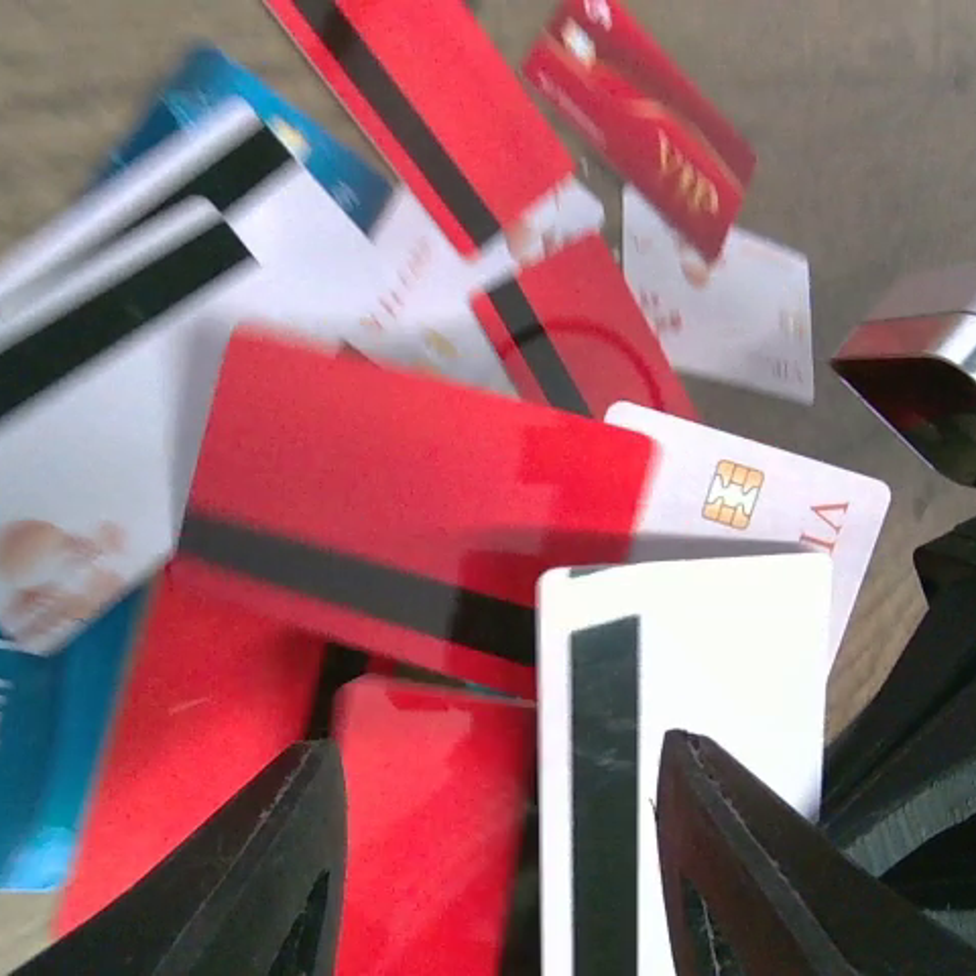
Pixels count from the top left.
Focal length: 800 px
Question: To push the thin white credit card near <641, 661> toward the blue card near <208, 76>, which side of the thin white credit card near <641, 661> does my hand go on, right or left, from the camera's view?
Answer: right

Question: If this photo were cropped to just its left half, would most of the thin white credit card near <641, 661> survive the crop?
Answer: no

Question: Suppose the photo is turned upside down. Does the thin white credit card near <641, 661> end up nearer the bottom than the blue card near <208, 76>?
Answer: no

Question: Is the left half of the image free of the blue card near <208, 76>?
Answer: no

